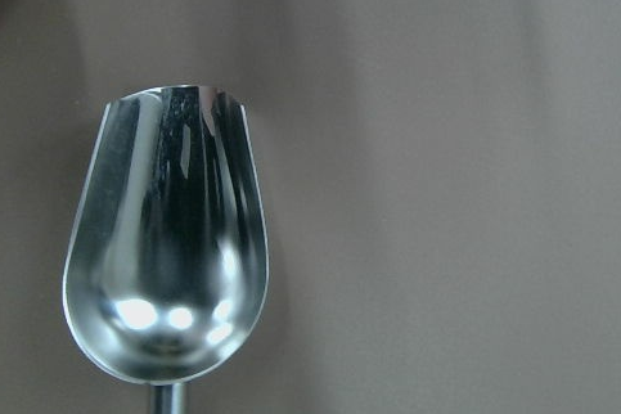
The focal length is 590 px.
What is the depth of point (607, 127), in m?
0.325
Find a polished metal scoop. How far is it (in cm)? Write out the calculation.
Location: (167, 265)
Edges: (68, 252), (264, 294)
Size in the image = sqrt((264 - 68)**2 + (294 - 252)**2) = 200 px
Real size ~ 9.6 cm
Depth = focal length * real size / size in the image = 590 * 9.6 / 200 = 28.3 cm
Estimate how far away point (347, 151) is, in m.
0.322
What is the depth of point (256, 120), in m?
0.320
